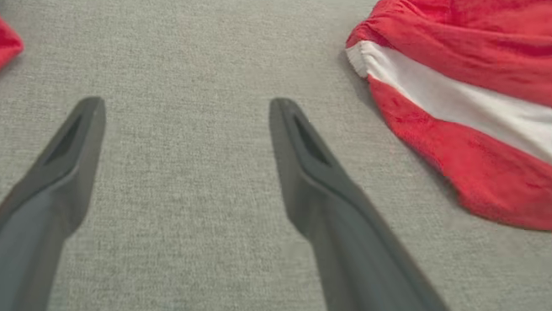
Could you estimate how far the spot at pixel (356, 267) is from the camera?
About 7.5 centimeters
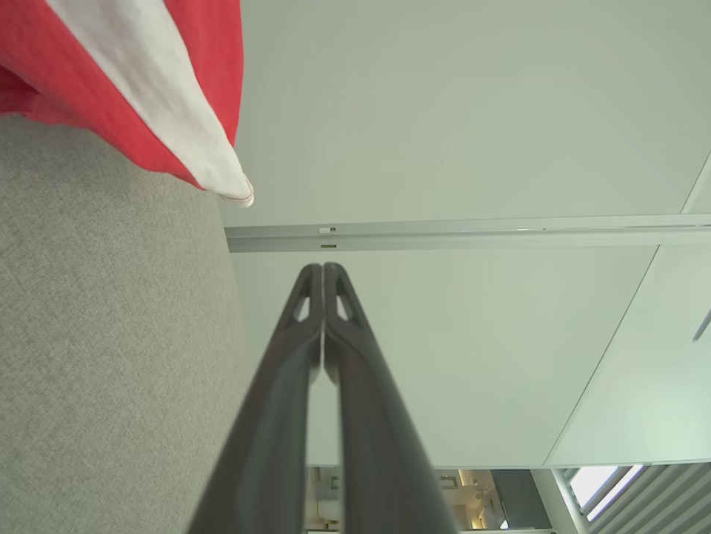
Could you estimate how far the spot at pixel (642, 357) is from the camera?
About 97.7 centimeters
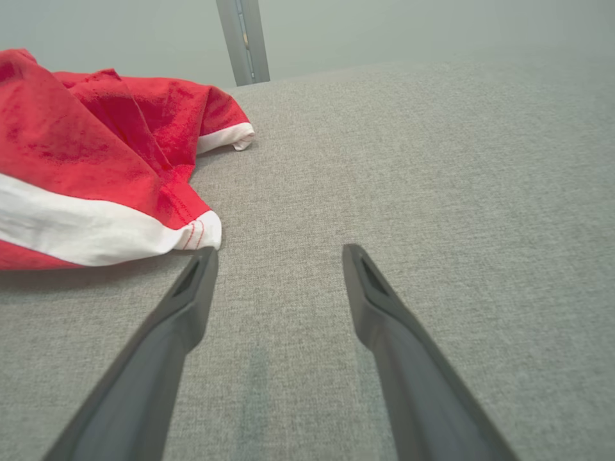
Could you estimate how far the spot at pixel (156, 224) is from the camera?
About 16.7 centimeters
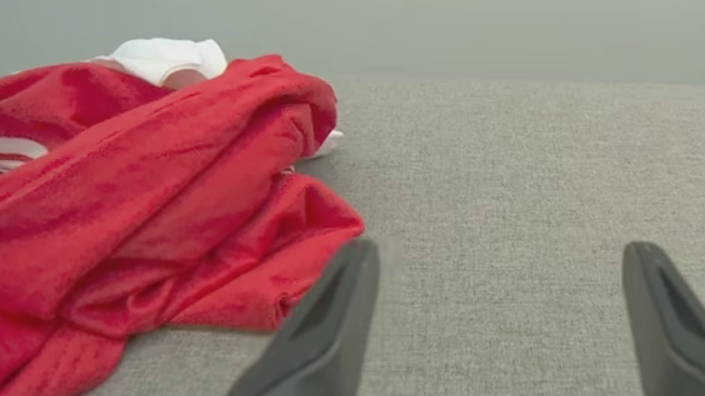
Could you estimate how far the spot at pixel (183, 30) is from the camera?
About 76.4 centimeters
